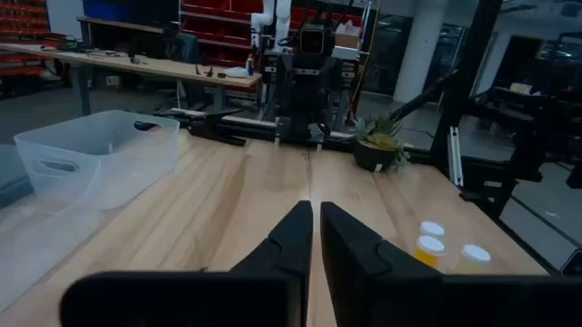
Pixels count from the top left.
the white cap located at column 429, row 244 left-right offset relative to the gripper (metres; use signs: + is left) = -0.14
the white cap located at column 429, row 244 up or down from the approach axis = down
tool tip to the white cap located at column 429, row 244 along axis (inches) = 7
